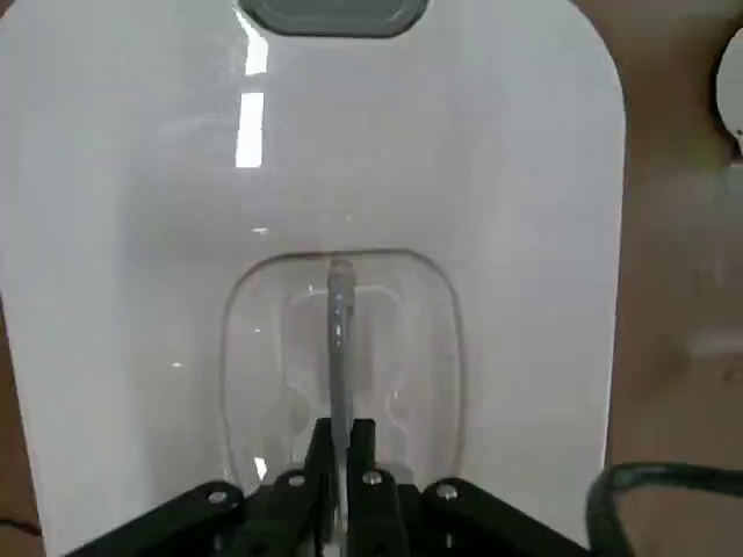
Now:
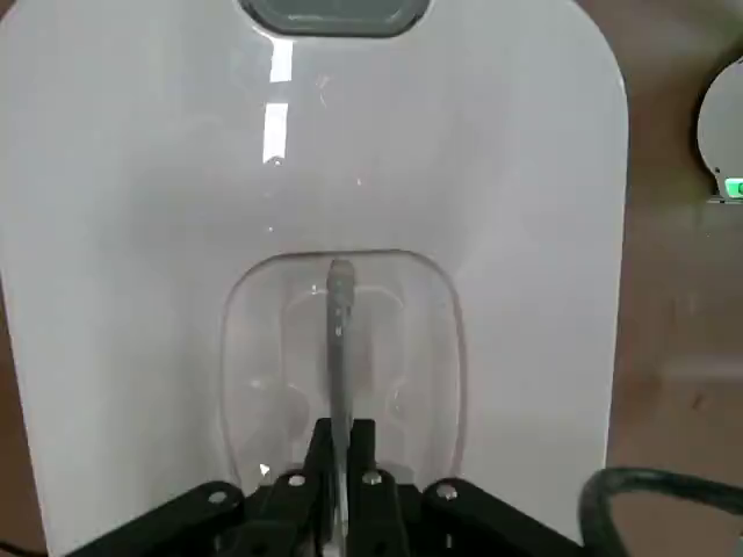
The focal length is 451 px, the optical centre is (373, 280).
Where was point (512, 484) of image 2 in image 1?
[535, 426]
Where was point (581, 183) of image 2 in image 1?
[591, 109]
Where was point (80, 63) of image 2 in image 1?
out of view
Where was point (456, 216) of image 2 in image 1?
[464, 146]
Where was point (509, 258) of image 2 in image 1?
[520, 189]
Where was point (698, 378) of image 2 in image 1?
[727, 351]
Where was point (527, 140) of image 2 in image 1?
[533, 66]
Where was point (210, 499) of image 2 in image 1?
on the gripper
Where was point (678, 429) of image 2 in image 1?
[709, 405]
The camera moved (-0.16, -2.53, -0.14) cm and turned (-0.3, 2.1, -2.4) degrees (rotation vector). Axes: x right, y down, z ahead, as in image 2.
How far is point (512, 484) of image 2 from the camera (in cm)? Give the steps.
Match in image 1: (535, 426)
Lens distortion: small
With the camera's turn undone = (535, 426) rotated by (0.3, -2.1, 2.4) degrees = (510, 428)
Shift in y = 428 - 484 = -56 px
Pixels from centre = 428 - 280 = 148 px
Depth = (focal length * move down - pixels from centre * move ahead) / shift = (451 * (-2.53) - 148 * (-0.14)) / (-56) = (-1141.03 - (-20.72)) / (-56) = -1120.31 / (-56) = 20.0 cm
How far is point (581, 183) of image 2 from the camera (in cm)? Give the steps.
Match in image 1: (591, 109)
Lens distortion: small
With the camera's turn undone = (591, 109) rotated by (0.3, -2.1, 2.4) degrees = (578, 118)
Shift in y = 118 - 183 = -65 px
Pixels from centre = 118 - 280 = -162 px
Depth = (focal length * move down - pixels from centre * move ahead) / shift = (451 * (-2.53) - (-162) * (-0.14)) / (-65) = (-1141.03 - 22.68) / (-65) = -1163.71 / (-65) = 17.9 cm
